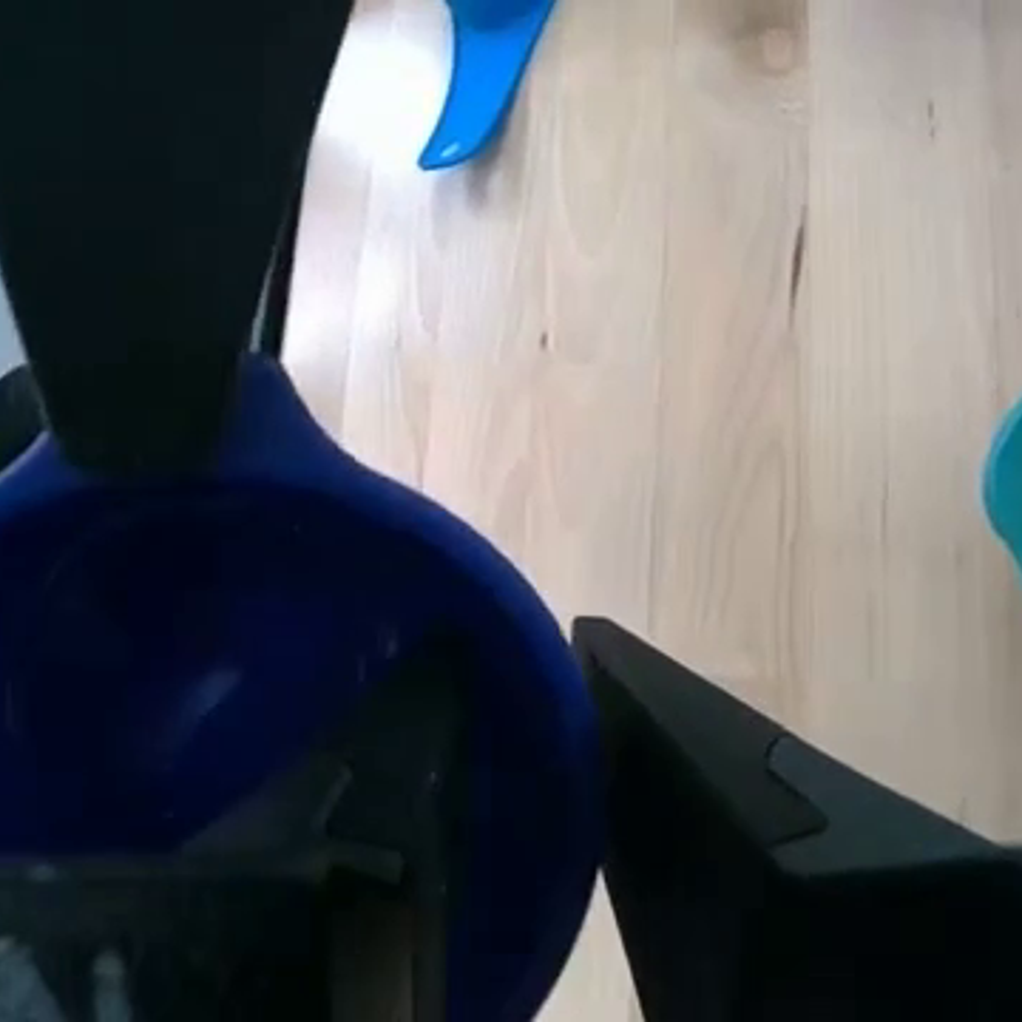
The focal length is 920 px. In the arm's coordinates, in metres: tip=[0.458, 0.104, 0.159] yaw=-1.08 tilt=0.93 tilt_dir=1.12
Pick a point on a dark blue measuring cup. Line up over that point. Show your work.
Dark blue measuring cup: at (95, 651)
Going straight down, the gripper lands at: (891, 753)
Gap right in the picture ≈ -0.047 m
Gap up in the picture ≈ 0.003 m
Picture right, in the arm's axes = (cos(yaw), sin(yaw)) = (cos(-1.08), sin(-1.08)) = (0.471, -0.882)
Picture up, in the arm's axes = (-sin(yaw), cos(yaw)) = (0.882, 0.471)
Move = gap right · picture right + gap up · picture up = -0.047 · (0.471, -0.882) + 0.003 · (0.882, 0.471) = (-0.019, 0.043) m
Target = tip + move = (0.458, 0.104) + (-0.019, 0.043) = (0.439, 0.147) m
Distance to move = √((-0.019)² + 0.043²) = 0.047 m
Lined up already (within 0.02 m)? 0.047 ≥ 0.02, so no
